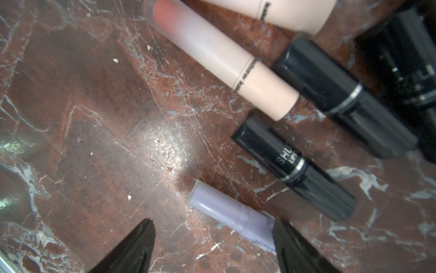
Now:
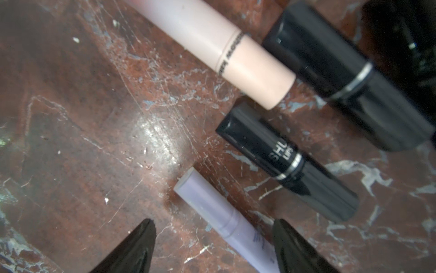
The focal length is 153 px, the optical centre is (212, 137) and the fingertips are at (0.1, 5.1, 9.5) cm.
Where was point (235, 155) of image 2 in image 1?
[246, 160]
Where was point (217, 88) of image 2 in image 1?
[232, 102]
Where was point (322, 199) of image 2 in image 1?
[323, 200]
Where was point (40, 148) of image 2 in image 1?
[75, 150]
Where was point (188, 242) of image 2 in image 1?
[201, 239]
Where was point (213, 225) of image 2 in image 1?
[225, 223]
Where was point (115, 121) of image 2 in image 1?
[142, 127]
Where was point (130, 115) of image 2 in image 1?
[156, 123]
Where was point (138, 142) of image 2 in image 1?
[162, 146]
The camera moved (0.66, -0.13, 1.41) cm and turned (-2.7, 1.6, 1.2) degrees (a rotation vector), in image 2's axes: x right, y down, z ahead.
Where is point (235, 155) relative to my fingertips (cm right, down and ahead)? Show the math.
In image 1: (246, 160)
Lens distortion: small
Corrected for the turn = (246, 160) rotated by (2.7, -1.6, -1.2) degrees = (242, 152)
Disparity in x = 242 - 235 = 7 px, too small to triangulate
Estimated depth: about 9.3 cm
Right of the camera = (x - centre x) * depth / focal length = (235 - 212) * 9.3 / 153 = 1.4 cm
Down from the camera = (y - centre y) * depth / focal length = (155 - 137) * 9.3 / 153 = 1.1 cm
From the fingertips = (right, down, depth) - fingertips = (1.4, 1.1, 9.3) - (0.1, 5.1, 9.5) = (1.3, -4.0, -0.2) cm
Between the fingers? no
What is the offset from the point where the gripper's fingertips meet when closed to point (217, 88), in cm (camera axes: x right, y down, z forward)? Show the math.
In image 1: (232, 102)
Lens distortion: small
Corrected for the turn = (232, 102) rotated by (2.7, -1.6, -1.2) degrees = (227, 94)
Disparity in x = 227 - 217 = 10 px
Pixels from centre = 227 - 212 = 15 px
Depth = (focal length * move right - pixels from centre * move ahead) / disparity = (153 * 0.66 - 15 * 1.41) / 10 = (100.98 - 21.15) / 10 = 79.83 / 10 = 8.0 cm
Right of the camera: about 0.2 cm
Down from the camera: about -2.4 cm
From the fingertips = (right, down, depth) - fingertips = (0.2, -2.4, 8.0) - (0.1, 5.1, 9.5) = (0.1, -7.5, -1.5) cm
Between the fingers? no
